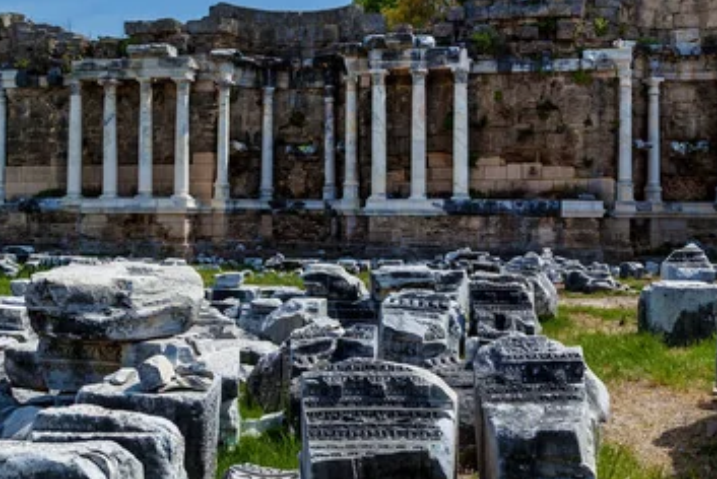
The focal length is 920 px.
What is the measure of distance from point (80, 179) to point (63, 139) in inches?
70.1

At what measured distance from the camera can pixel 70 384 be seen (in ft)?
25.7

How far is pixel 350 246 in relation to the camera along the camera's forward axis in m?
21.9

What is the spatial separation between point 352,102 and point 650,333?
12.6 meters

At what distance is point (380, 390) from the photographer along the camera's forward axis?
5501 millimetres

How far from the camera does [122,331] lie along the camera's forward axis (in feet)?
24.9

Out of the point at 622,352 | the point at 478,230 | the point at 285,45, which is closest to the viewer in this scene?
the point at 622,352

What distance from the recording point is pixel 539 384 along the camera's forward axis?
5740 millimetres

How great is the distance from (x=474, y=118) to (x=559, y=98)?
6.63 ft

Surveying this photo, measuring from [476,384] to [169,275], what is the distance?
3282mm

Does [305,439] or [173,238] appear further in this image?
[173,238]

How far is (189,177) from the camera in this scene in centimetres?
2372

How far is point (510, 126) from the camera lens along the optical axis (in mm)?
21673

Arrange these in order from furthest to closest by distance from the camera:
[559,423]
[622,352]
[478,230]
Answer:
1. [478,230]
2. [622,352]
3. [559,423]

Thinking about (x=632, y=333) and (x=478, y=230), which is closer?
(x=632, y=333)

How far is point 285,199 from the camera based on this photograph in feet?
78.6

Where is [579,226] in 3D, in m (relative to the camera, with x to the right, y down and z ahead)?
(4.90, -0.30, 20.41)

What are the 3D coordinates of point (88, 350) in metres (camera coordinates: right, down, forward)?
(-2.27, 0.93, 7.75)

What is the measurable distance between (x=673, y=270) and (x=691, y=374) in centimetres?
647

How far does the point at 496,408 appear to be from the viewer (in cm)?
550

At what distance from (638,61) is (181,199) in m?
11.6

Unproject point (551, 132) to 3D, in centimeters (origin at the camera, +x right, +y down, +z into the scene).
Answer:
(452, -250, 2154)
